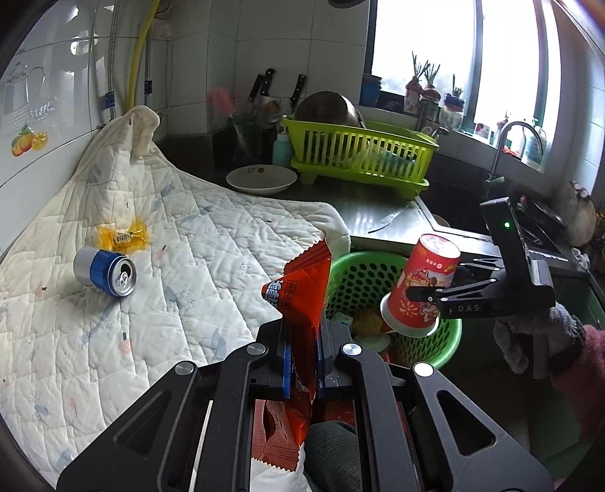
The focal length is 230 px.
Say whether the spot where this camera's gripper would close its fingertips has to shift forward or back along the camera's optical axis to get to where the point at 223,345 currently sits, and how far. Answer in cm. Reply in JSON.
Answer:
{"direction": "forward", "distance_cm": 10.5}

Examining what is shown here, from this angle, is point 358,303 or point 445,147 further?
point 445,147

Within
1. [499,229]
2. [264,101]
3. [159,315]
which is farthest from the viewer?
[264,101]

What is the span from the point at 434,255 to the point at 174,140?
786 mm

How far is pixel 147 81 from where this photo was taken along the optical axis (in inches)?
16.05

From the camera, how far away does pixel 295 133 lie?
0.543 metres

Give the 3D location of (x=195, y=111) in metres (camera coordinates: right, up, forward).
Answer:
(-0.345, 0.421, 0.591)

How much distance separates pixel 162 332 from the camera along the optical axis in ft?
0.768

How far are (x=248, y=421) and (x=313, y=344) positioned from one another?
0.145ft

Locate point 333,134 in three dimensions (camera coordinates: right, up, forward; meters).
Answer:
(0.071, 0.272, 0.529)

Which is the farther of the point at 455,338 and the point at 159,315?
the point at 455,338

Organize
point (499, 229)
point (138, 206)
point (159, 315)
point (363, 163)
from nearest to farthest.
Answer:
1. point (499, 229)
2. point (159, 315)
3. point (138, 206)
4. point (363, 163)

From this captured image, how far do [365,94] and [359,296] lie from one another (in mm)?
727

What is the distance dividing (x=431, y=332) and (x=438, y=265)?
4.29 inches

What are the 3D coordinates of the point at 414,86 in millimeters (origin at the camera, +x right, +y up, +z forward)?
(441, 630, 696)

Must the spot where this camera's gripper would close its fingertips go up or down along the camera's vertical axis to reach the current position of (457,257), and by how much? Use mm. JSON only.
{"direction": "up", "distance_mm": 21}

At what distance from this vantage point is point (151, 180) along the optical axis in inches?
17.48

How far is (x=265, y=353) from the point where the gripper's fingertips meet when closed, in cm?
5.7

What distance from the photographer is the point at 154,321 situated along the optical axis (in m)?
0.244

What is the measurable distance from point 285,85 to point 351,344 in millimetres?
894

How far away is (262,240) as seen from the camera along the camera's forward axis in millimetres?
395

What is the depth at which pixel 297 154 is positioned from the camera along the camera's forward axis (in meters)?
0.588

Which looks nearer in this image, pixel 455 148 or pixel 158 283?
pixel 158 283

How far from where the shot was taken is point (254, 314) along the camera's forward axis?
277 millimetres

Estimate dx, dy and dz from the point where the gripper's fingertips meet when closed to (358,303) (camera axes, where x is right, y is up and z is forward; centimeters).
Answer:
(12.4, -10.1, 38.7)

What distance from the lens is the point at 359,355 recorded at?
74 millimetres

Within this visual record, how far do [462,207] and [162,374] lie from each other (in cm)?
105.9
